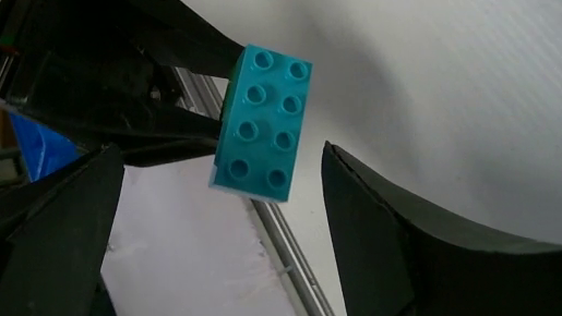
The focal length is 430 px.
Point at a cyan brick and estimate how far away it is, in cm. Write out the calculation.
Pixel: (267, 120)
Edges: (248, 195), (275, 52)
Size in the image = √((275 - 248)² + (195 - 52)²) = 146 px
True size ≈ 6.3 cm
Depth = focal length · true size / size in the image = 430 · 6.3 / 146 = 18.6 cm
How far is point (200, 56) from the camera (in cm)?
21.9
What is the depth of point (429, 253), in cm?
6.5
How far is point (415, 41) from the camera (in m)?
0.241
